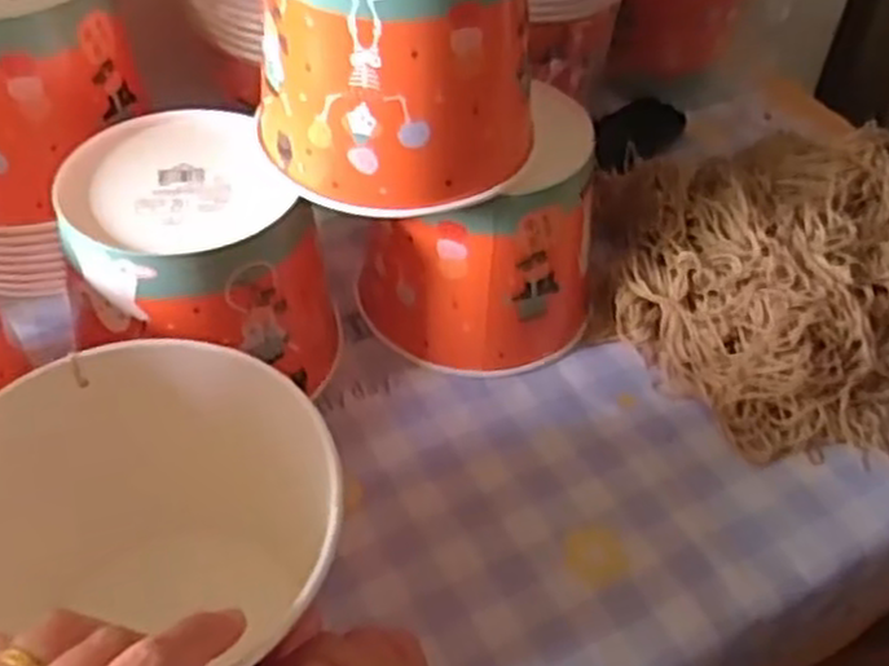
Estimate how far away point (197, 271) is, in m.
0.485
